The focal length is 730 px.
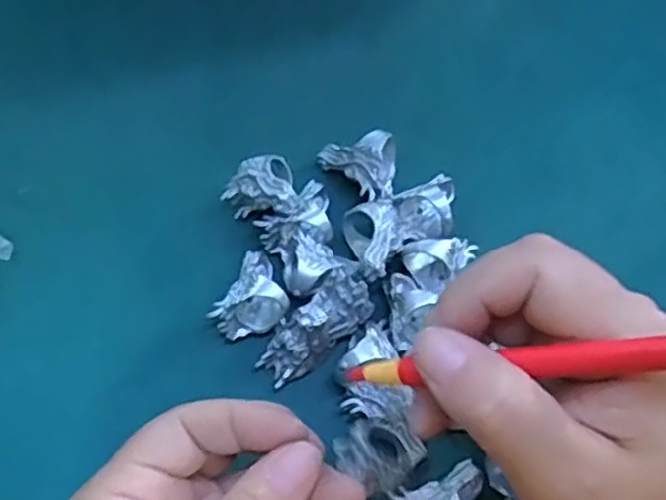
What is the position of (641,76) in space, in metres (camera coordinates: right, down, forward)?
(0.176, -0.098, 0.426)

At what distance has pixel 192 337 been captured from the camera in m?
0.322

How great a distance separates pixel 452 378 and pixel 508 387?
1.5 cm

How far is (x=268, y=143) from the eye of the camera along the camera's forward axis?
375 mm

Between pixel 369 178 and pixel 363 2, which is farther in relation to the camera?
pixel 363 2

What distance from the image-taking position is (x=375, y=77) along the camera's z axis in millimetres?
410

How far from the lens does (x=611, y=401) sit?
0.191m

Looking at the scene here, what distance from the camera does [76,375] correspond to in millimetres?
316

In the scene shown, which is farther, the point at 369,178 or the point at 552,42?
the point at 552,42

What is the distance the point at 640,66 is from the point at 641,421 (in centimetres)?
29.8

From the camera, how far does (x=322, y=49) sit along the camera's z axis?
418mm

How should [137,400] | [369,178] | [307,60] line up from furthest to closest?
[307,60] → [369,178] → [137,400]

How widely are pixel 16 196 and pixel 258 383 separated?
0.149 m

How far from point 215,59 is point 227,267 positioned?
5.04 inches

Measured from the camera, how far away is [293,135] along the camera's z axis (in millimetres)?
378

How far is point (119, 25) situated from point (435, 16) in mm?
178

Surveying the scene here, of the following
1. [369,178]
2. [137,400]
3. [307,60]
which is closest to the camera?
[137,400]

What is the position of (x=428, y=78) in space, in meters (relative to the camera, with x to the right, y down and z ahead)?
(0.052, -0.093, 0.409)

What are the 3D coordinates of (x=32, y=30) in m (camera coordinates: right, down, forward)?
(-0.164, -0.119, 0.405)

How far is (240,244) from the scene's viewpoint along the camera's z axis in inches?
13.54

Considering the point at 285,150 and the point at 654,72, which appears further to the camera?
the point at 654,72

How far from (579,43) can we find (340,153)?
168mm

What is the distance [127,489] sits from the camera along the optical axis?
0.715 feet
